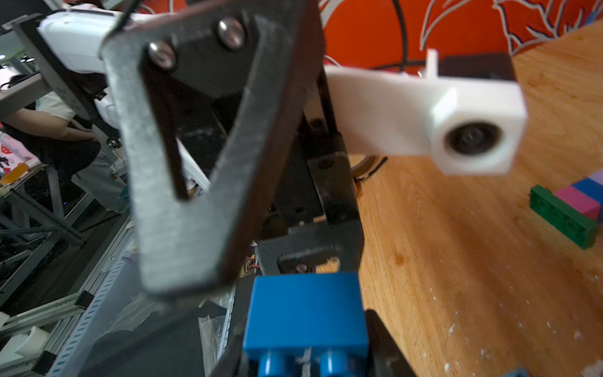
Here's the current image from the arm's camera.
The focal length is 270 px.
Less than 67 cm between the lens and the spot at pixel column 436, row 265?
yep
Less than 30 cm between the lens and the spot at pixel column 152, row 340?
nope
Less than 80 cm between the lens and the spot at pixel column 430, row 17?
yep
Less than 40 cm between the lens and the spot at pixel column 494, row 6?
nope
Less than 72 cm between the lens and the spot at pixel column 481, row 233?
yep
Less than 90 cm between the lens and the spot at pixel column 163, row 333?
yep
